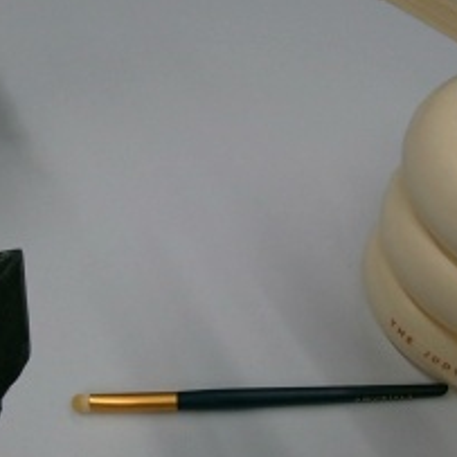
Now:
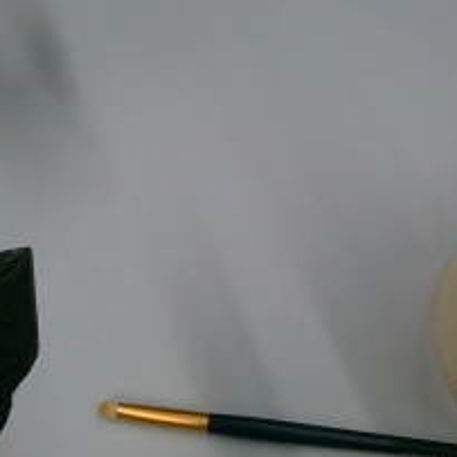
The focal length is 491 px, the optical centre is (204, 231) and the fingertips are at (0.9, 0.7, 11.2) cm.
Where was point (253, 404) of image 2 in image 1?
[215, 378]
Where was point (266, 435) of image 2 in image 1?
[234, 403]
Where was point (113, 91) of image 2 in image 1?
[58, 130]
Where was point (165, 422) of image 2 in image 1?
[137, 405]
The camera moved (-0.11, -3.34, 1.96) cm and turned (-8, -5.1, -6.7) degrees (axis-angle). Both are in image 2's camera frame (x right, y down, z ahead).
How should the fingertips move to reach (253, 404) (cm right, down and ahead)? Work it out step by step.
In image 1: (215, 378)
Lens distortion: small
Without the rotation = (215, 378) rotated by (8, 5.1, 6.7) degrees = (245, 309)
Disparity in y = 309 - 404 = -95 px
Pixels from centre = 309 - 231 = 78 px
Depth = (focal length · move down - pixels from centre · move ahead) / disparity = (491 · (-3.34) - 78 · 1.96) / (-95) = (-1639.94 - 152.88) / (-95) = -1792.82 / (-95) = 18.9 cm
Right of the camera = (x - centre x) · depth / focal length = (253 - 204) · 18.9 / 491 = 1.9 cm
Down from the camera = (y - centre y) · depth / focal length = (404 - 231) · 18.9 / 491 = 6.7 cm
Offset = (right, down, depth) - fingertips = (1.9, 6.7, 18.9) - (0.9, 0.7, 11.2) = (1.0, 6.0, 7.7) cm
Between the fingers? no
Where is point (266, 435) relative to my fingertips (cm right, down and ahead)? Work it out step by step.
In image 1: (234, 403)
Lens distortion: small
Without the rotation = (234, 403) rotated by (8, 5.1, 6.7) degrees = (260, 335)
Disparity in y = 335 - 435 = -100 px
Pixels from centre = 335 - 231 = 104 px
Depth = (focal length · move down - pixels from centre · move ahead) / disparity = (491 · (-3.34) - 104 · 1.96) / (-100) = (-1639.94 - 203.84) / (-100) = -1843.78 / (-100) = 18.4 cm
Right of the camera = (x - centre x) · depth / focal length = (266 - 204) · 18.4 / 491 = 2.3 cm
Down from the camera = (y - centre y) · depth / focal length = (435 - 231) · 18.4 / 491 = 7.6 cm
Offset = (right, down, depth) - fingertips = (2.3, 7.6, 18.4) - (0.9, 0.7, 11.2) = (1.4, 6.9, 7.2) cm
Between the fingers? no
